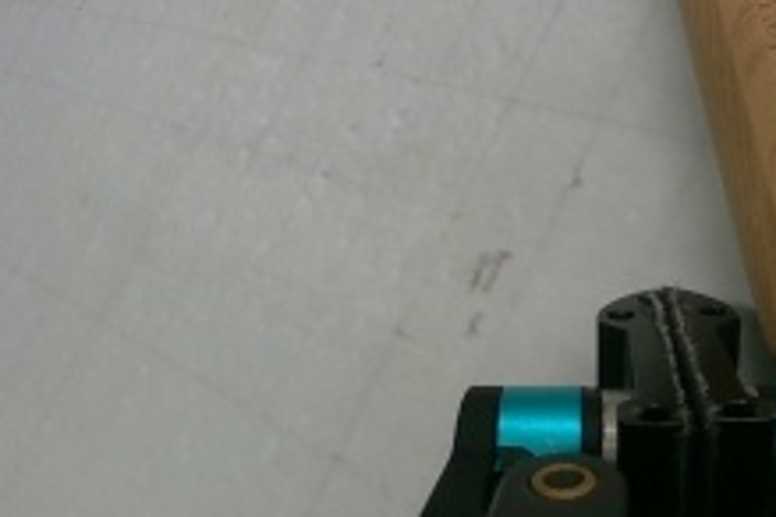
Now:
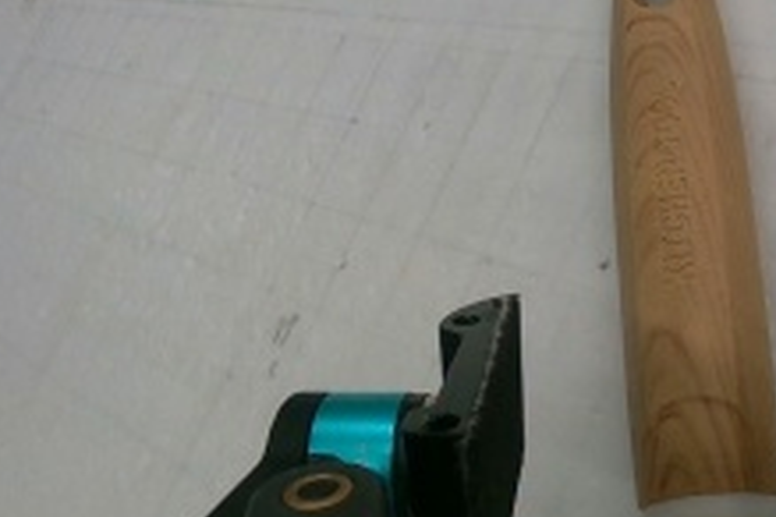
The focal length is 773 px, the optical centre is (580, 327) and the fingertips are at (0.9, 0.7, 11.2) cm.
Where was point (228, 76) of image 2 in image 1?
out of view
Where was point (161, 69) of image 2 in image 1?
out of view
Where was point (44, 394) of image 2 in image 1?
[105, 352]
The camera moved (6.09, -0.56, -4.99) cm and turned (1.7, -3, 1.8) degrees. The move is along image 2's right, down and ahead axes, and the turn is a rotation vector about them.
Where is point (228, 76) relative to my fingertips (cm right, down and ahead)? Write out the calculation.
In image 1: out of view, so can't triangulate
Depth: about 22.8 cm
Right of the camera: about -10.5 cm
Down from the camera: about -7.5 cm
From the fingertips = (right, down, depth) - fingertips = (-10.5, -7.5, 22.8) - (0.9, 0.7, 11.2) = (-11.4, -8.2, 11.6) cm
Would the fingertips close on that exact spot? no
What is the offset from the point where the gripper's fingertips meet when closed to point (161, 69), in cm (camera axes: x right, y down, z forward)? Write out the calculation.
In image 1: out of view, so can't triangulate
Depth: about 24.8 cm
Right of the camera: about -13.6 cm
Down from the camera: about -8.4 cm
From the fingertips = (right, down, depth) - fingertips = (-13.6, -8.4, 24.8) - (0.9, 0.7, 11.2) = (-14.5, -9.1, 13.6) cm
Would the fingertips close on that exact spot? no
